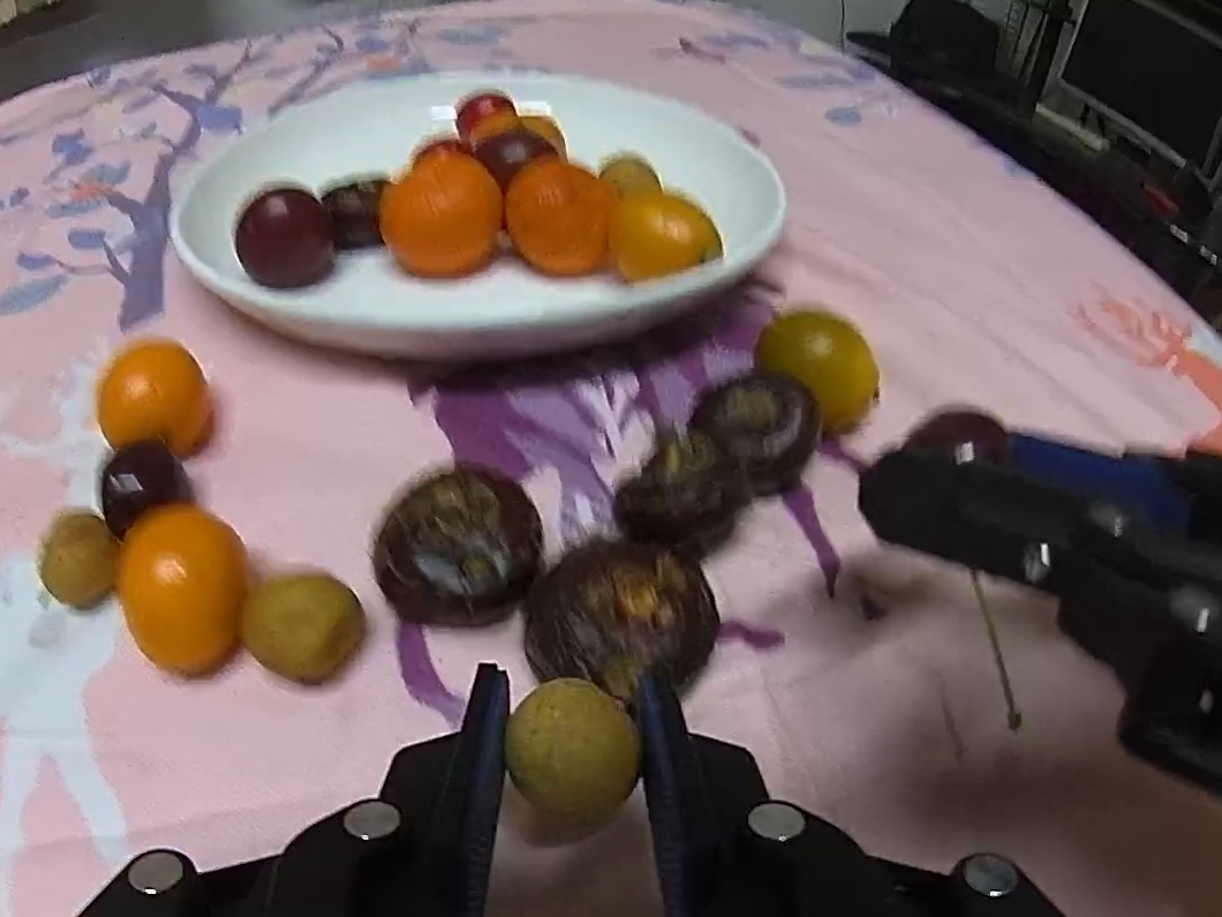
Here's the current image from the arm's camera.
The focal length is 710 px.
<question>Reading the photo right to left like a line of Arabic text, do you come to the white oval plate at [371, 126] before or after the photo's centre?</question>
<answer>after</answer>
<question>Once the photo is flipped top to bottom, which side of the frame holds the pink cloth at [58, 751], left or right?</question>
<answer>left</answer>
